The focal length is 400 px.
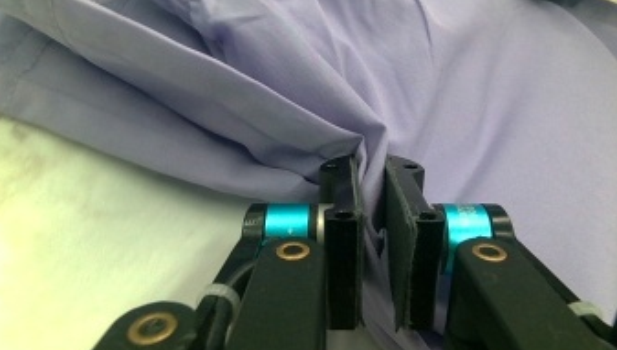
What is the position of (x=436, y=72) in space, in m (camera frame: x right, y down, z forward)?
(0.052, -0.042, 0.160)

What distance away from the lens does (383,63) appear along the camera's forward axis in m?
0.151

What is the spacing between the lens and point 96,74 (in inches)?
4.52

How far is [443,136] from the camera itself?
150 millimetres

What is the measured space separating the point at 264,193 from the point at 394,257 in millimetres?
41

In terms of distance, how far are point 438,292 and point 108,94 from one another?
0.328ft

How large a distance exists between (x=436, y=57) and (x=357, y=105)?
7.2 cm

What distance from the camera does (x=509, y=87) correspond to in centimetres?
17.9

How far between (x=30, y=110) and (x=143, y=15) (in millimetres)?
42

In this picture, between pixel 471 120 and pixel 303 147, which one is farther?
pixel 471 120

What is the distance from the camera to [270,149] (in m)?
0.111

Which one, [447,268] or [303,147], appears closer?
[447,268]

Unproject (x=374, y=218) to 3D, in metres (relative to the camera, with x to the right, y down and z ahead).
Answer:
(0.016, 0.011, 0.096)

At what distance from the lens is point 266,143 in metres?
0.110

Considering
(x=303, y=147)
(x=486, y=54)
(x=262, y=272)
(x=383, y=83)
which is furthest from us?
(x=486, y=54)

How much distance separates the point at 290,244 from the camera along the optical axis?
73mm

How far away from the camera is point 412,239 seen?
76mm

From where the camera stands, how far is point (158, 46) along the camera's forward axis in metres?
0.098

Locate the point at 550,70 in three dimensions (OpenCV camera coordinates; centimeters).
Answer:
(12.0, -5.2, 19.0)

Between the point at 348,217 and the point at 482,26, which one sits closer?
the point at 348,217

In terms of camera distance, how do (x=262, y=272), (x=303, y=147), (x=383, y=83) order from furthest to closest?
1. (x=383, y=83)
2. (x=303, y=147)
3. (x=262, y=272)

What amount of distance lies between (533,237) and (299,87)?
10.0 cm

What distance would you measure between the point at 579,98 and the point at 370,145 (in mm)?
141
